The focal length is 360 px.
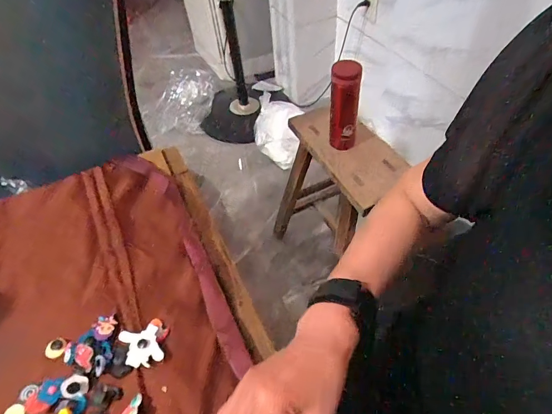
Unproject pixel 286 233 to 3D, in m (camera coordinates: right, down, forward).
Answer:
(0.035, 0.086, 1.161)

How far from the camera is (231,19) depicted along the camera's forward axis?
4.523 feet

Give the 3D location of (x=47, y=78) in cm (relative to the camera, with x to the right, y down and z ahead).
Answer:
(-31.9, -18.1, 54.2)

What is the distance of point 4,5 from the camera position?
476 mm

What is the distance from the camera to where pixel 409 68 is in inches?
41.72

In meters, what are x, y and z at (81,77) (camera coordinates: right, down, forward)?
(-0.280, -0.188, 0.554)

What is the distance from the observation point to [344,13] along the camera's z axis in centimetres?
128.8

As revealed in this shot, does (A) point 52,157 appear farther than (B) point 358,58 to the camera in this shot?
No

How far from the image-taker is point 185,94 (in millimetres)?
1553

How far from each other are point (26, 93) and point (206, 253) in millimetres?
349

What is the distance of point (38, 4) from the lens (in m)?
0.484

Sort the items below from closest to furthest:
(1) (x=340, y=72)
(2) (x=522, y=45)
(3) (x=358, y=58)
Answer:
(2) (x=522, y=45) → (1) (x=340, y=72) → (3) (x=358, y=58)

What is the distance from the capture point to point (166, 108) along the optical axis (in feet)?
5.069

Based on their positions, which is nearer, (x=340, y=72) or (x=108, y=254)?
(x=108, y=254)

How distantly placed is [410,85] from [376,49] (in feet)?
0.567

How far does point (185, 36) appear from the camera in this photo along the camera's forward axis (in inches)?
87.08

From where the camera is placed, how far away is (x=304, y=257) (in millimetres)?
1193

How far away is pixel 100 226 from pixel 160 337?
0.645 ft

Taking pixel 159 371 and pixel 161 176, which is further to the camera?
pixel 161 176

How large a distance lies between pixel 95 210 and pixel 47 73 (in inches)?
7.91

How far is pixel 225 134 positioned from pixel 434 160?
126.7 centimetres

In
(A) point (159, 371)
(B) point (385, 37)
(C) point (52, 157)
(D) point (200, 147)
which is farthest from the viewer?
(D) point (200, 147)

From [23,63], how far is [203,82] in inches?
41.09
